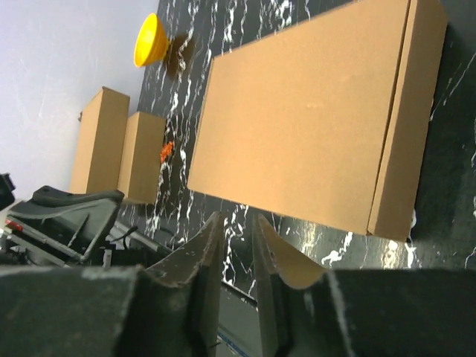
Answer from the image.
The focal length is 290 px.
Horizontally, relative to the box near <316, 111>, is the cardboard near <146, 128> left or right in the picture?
left
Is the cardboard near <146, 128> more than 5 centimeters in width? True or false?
true
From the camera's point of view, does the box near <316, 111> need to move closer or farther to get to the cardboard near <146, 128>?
farther
